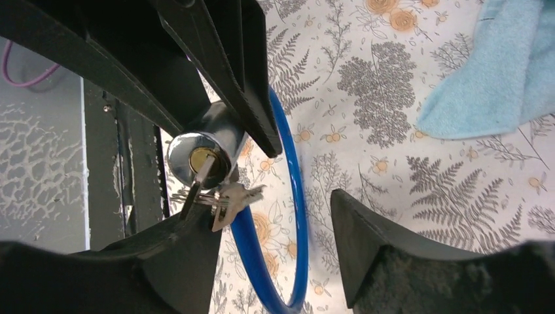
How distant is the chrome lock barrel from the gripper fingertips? The fingertips are 6.0 centimeters from the chrome lock barrel.
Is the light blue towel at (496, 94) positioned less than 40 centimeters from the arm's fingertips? yep
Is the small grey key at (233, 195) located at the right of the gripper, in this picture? nope
